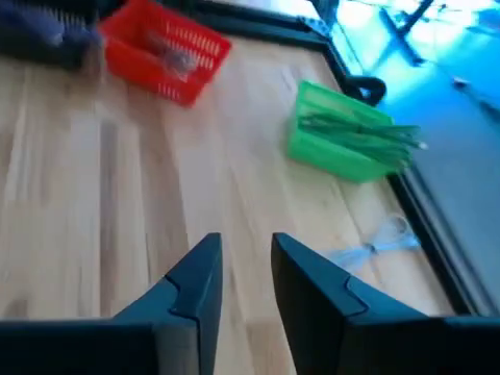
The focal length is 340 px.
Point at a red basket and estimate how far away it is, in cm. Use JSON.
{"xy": [144, 20], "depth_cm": 49.2}
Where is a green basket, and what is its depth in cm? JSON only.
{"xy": [310, 150], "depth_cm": 45.0}
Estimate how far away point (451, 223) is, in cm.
179.8
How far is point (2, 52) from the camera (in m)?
0.404
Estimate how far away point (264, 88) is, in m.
0.541
